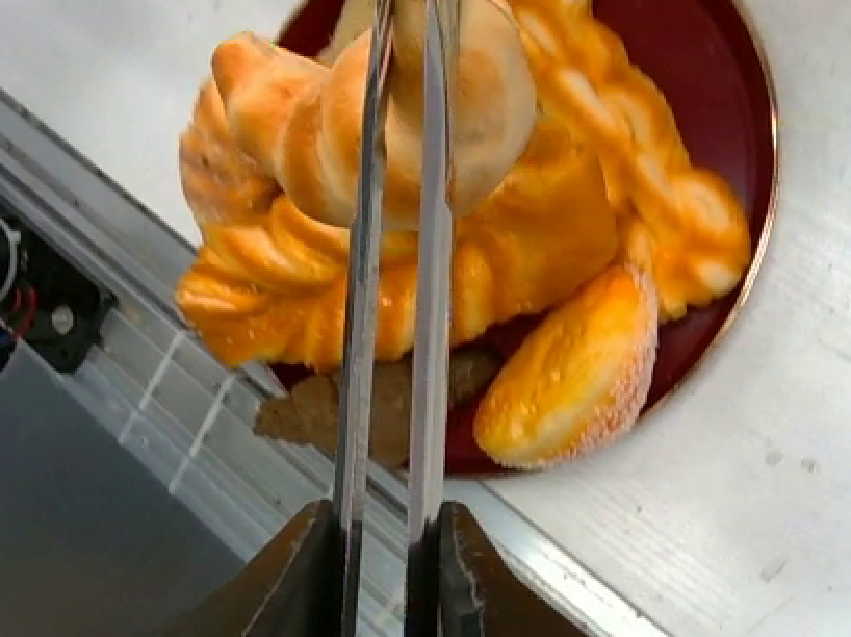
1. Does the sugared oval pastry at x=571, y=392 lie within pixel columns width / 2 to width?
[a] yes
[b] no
[a] yes
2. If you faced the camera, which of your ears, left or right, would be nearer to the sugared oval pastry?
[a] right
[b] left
[b] left
